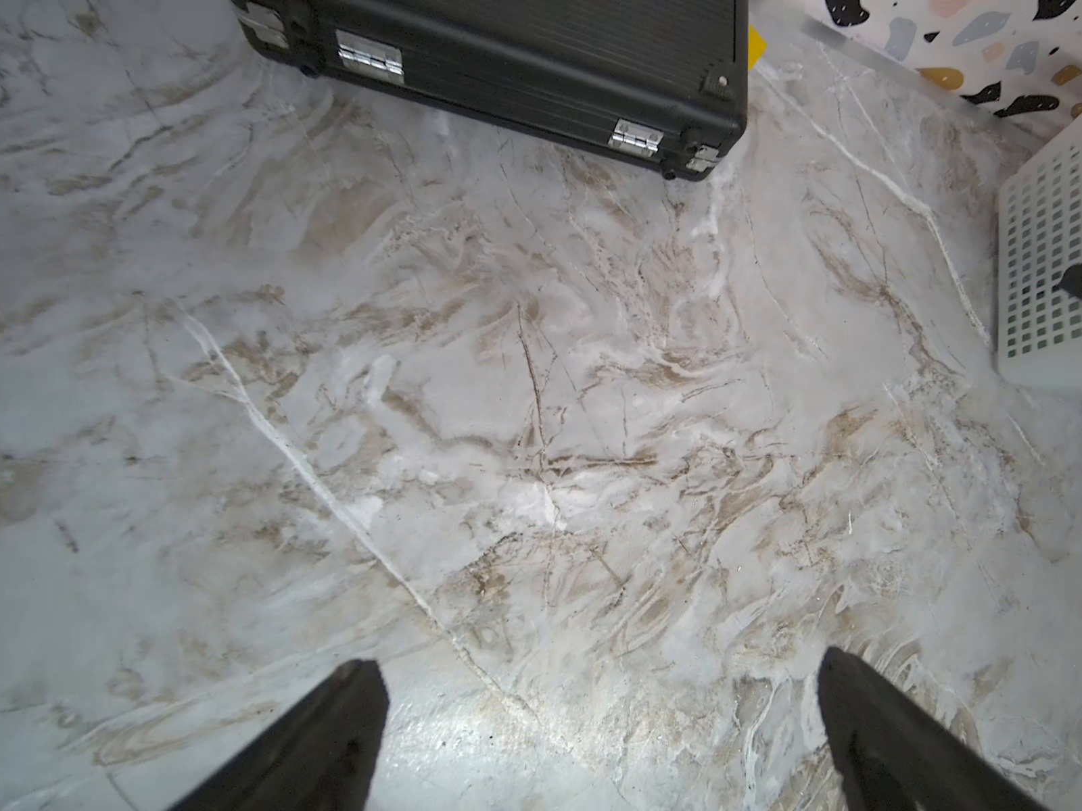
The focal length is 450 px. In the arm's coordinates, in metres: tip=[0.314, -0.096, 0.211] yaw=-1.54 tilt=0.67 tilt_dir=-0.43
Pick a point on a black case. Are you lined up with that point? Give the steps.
Black case: pixel (612, 77)
Going straight down, the gripper lands at: (498, 546)
Gap right in the picture ≈ 0.053 m
Gap up in the picture ≈ 0.258 m
Picture right, in the arm's axes = (cos(yaw), sin(yaw)) = (cos(-1.54), sin(-1.54)) = (0.031, -1.000)
Picture up, in the arm's axes = (-sin(yaw), cos(yaw)) = (1.000, 0.031)
Move = gap right × picture right + gap up × picture up = 0.053 × (0.031, -1.000) + 0.258 × (1.000, 0.031) = (0.260, -0.045) m
Target = tip + move = (0.314, -0.096) + (0.260, -0.045) = (0.574, -0.141) m
Length of the move = √(0.260² + (-0.045)²) = 0.264 m
Lined up (within 0.02 m)? 0.264 ≥ 0.02, so no
